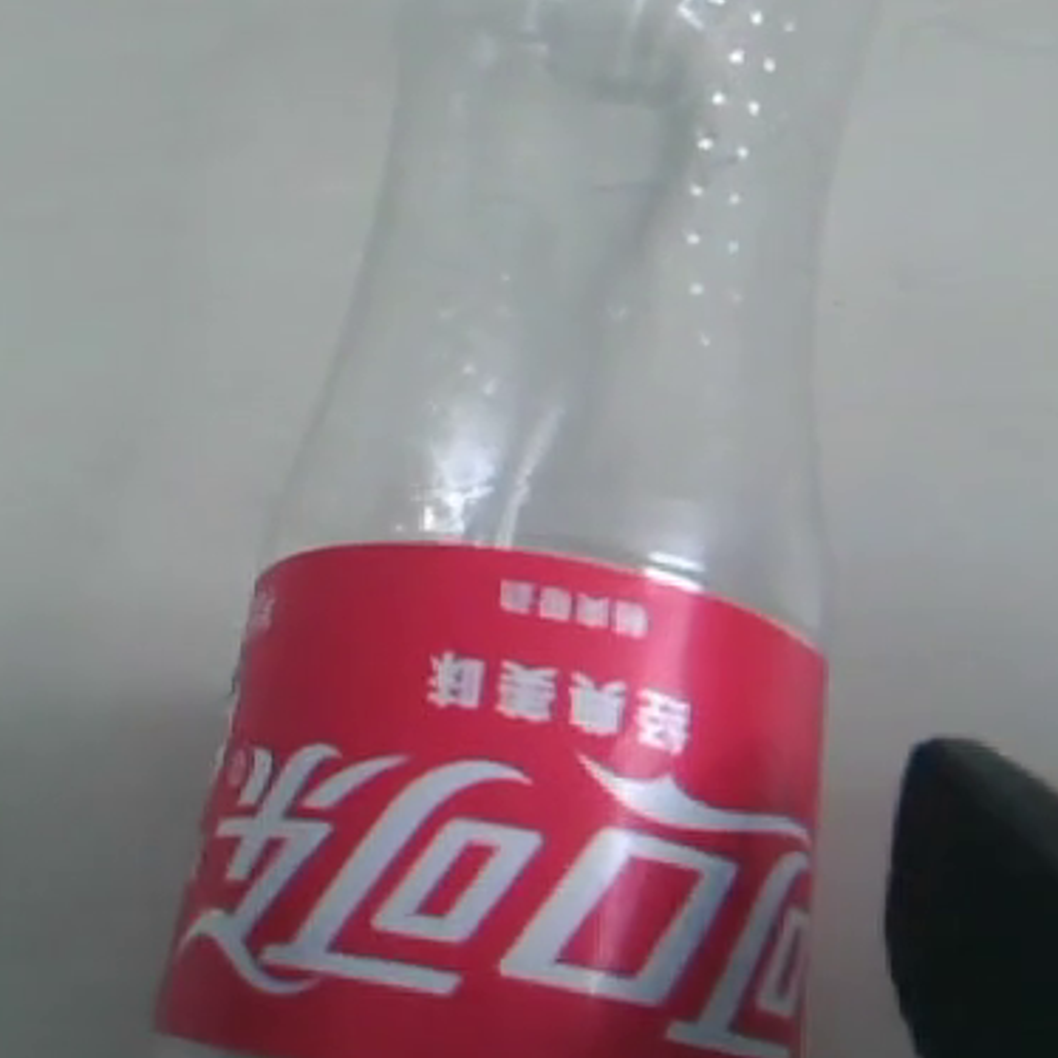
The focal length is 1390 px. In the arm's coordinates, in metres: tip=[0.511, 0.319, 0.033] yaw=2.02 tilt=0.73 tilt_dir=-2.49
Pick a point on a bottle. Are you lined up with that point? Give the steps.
Bottle: pixel (519, 878)
Where the gripper would land if lowered straight down: (446, 842)
Error right in the image ≈ 0.006 m
Error up in the image ≈ -0.003 m
Image right, in the arm's axes = (cos(yaw), sin(yaw)) = (cos(2.02), sin(2.02)) = (-0.434, 0.901)
Image up, in the arm's axes = (-sin(yaw), cos(yaw)) = (-0.901, -0.434)
Move = error right × image right + error up × image up = 0.006 × (-0.434, 0.901) + (-0.003) × (-0.901, -0.434) = (0.000, 0.007) m
New position = tip + move = (0.511, 0.319) + (0.000, 0.007) = (0.511, 0.326) m
Length of the move = √(0.000² + 0.007²) = 0.007 m
Lined up (within 0.02 m)? 0.007 < 0.02, so yes
